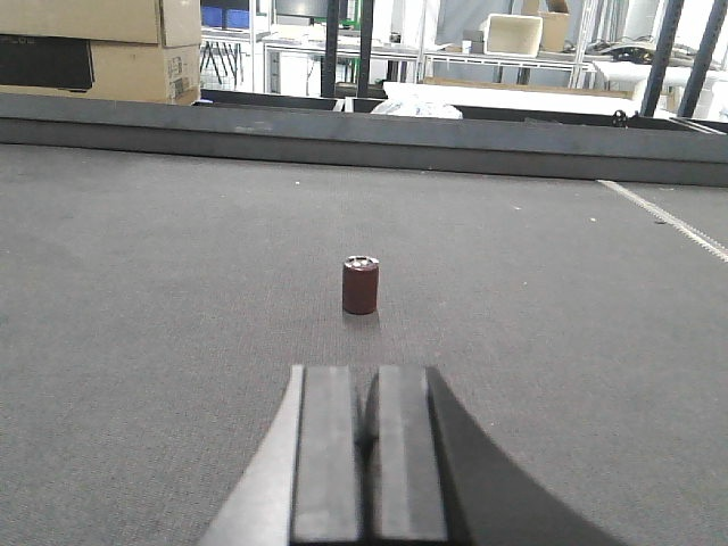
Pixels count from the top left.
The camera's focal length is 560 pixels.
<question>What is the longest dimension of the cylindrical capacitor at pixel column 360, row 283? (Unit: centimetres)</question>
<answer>I'd guess 4.8 cm.</answer>
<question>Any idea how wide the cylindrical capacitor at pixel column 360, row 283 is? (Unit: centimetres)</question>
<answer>2.9 cm, roughly.</answer>
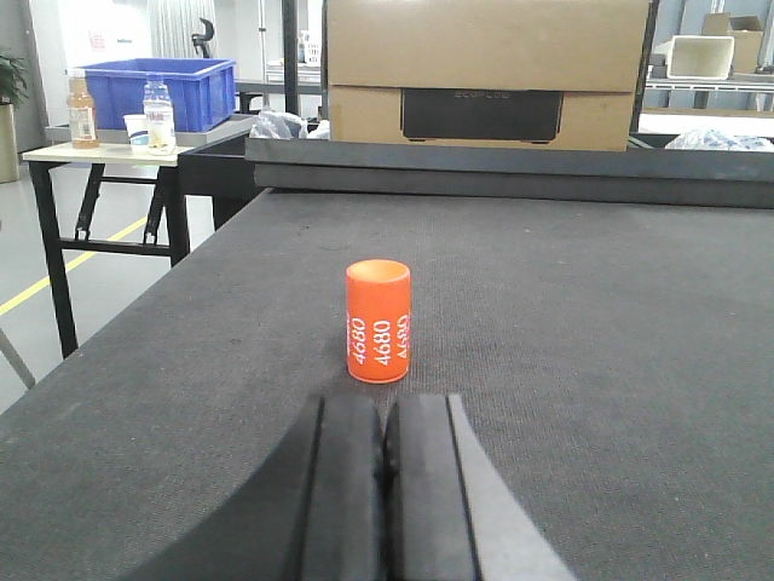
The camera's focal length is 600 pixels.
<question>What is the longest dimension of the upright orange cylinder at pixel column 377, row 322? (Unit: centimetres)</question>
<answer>I'd guess 8.8 cm.</answer>
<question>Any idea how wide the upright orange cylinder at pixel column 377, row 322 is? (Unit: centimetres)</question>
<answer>4.5 cm, roughly.</answer>
